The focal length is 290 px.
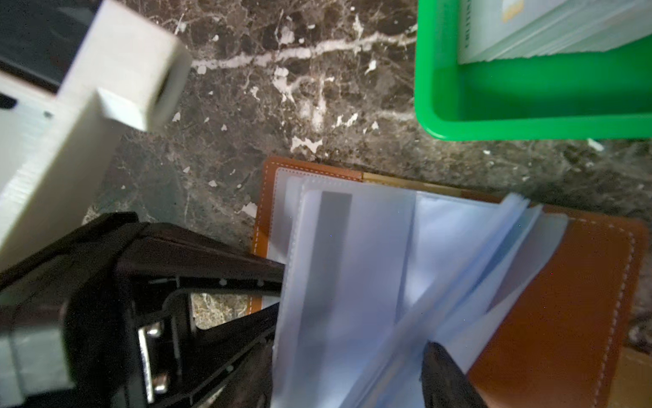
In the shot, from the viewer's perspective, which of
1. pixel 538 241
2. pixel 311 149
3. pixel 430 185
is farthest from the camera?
pixel 311 149

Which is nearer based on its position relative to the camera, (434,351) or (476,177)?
(434,351)

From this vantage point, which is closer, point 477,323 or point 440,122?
point 440,122

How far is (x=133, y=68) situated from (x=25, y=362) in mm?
75

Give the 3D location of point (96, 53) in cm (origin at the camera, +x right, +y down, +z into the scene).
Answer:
(-6.6, -4.1, 8.7)

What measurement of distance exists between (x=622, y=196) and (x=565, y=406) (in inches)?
2.91

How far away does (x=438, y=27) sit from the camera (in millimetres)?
88

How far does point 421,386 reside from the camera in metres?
0.10

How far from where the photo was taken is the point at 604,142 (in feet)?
0.31

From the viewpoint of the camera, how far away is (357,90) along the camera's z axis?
139mm

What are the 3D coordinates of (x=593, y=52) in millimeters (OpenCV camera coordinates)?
(96, -51, 94)

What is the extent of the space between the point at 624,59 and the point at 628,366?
10.0 centimetres

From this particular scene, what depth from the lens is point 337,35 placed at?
0.14m

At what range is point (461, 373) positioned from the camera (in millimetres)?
75

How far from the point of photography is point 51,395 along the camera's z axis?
7.5cm

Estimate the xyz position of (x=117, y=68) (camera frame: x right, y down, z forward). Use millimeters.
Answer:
(-61, -38, 89)

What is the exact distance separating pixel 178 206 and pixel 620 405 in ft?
0.79

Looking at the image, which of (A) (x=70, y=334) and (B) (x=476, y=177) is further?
(B) (x=476, y=177)

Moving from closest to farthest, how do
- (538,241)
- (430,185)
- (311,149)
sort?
(538,241) → (430,185) → (311,149)

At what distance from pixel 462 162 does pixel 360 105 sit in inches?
2.15

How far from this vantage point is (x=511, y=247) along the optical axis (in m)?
0.10

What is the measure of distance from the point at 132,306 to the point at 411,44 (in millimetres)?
143

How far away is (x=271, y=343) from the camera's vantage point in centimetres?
9.5
